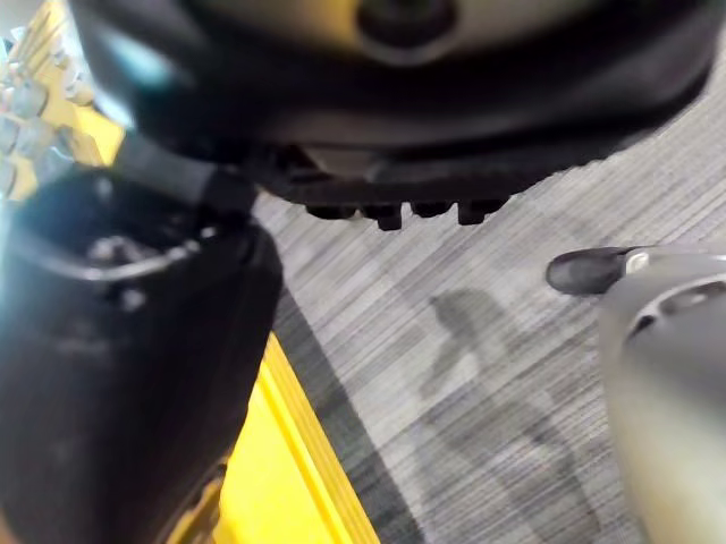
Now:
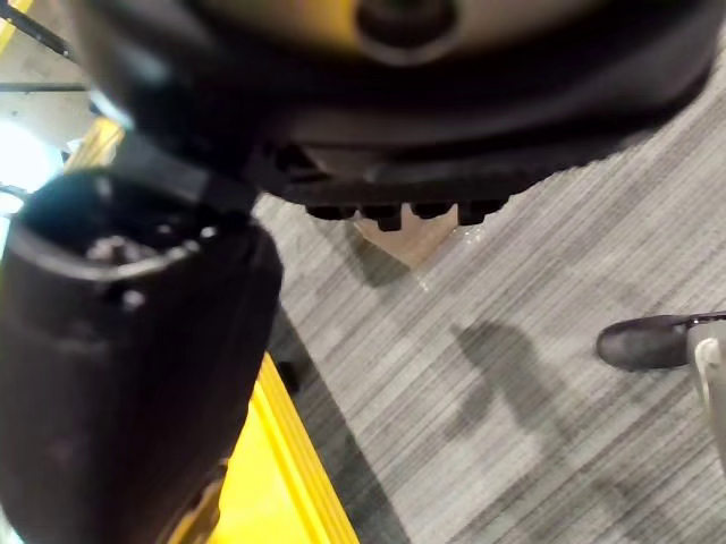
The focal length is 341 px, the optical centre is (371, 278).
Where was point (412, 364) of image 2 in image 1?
[379, 284]
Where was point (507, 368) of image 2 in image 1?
[465, 290]
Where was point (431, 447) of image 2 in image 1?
[391, 354]
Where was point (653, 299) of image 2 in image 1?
[603, 234]
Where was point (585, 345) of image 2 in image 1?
[536, 271]
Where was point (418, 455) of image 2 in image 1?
[377, 362]
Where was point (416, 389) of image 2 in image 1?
[381, 306]
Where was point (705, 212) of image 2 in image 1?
[664, 154]
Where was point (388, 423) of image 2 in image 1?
[353, 335]
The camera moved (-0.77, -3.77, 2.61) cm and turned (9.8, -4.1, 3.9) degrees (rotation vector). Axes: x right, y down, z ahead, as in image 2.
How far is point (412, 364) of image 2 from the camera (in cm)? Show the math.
Match in image 1: (379, 284)
Lens distortion: small
Corrected for the turn = (379, 284) rotated by (-9.8, 4.1, -3.9) degrees = (406, 342)
Disparity in y = 342 − 364 = -22 px
Pixels from centre = 342 − 278 = 64 px
Depth = (focal length × move down − pixels from centre × move ahead) / disparity = (341 × (-3.77) − 64 × 2.61) / (-22) = (-1285.57 − 167.04) / (-22) = -1452.61 / (-22) = 66.0 cm
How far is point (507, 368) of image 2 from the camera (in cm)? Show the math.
Match in image 1: (465, 290)
Lens distortion: small
Corrected for the turn = (465, 290) rotated by (-9.8, 4.1, -3.9) degrees = (497, 343)
Disparity in y = 343 − 368 = -25 px
Pixels from centre = 343 − 278 = 65 px
Depth = (focal length × move down − pixels from centre × move ahead) / disparity = (341 × (-3.77) − 65 × 2.61) / (-25) = (-1285.57 − 169.65) / (-25) = -1455.22 / (-25) = 58.2 cm
